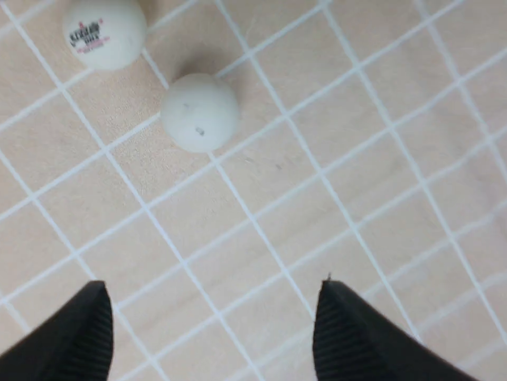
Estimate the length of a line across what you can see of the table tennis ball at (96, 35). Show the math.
Actual size ≈ 3.7 cm
Edge pixels: (64, 35), (146, 35)
Size in pixels = 146 − 64 = 82 px
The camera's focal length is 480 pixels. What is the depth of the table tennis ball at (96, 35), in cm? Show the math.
Depth = focal length × actual size / size in pixels = 480 × 3.7 / 82 = 21.7 cm
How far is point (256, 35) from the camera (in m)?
0.260
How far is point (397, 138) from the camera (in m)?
0.277
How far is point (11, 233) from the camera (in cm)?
26.6
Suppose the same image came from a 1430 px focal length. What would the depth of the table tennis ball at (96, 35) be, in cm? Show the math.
Depth = focal length × actual size / size in pixels = 1430 × 3.7 / 82 = 64.5 cm
